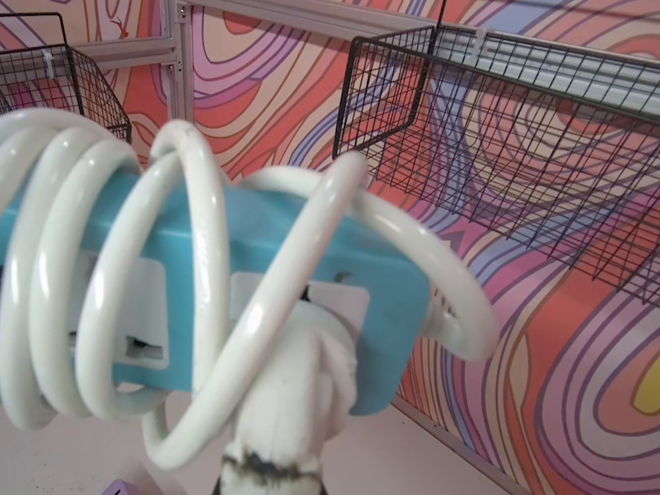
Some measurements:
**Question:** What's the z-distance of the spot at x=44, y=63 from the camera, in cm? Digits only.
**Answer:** 46.0

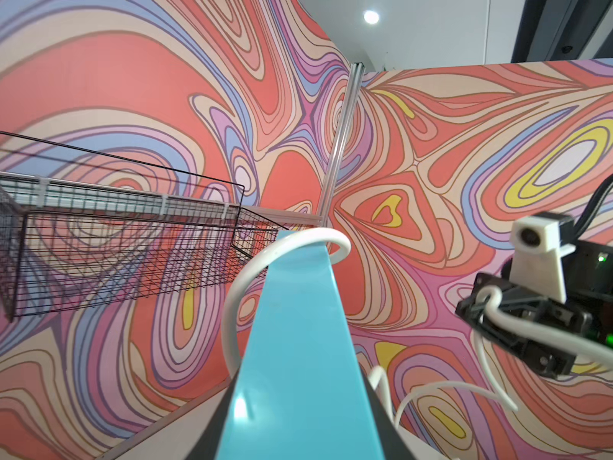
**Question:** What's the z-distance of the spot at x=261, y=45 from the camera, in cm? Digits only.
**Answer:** 57.3

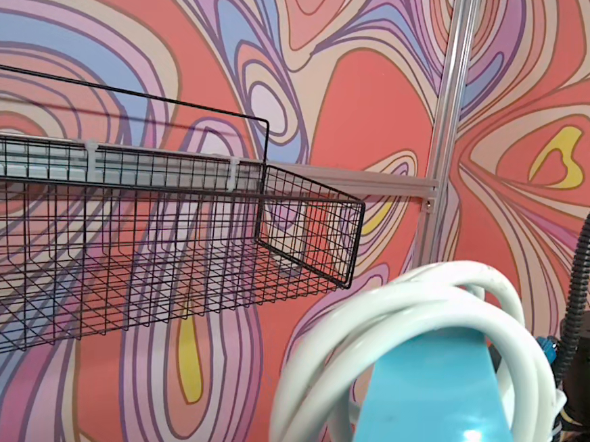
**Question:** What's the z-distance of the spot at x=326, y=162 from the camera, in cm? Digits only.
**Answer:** 69.3

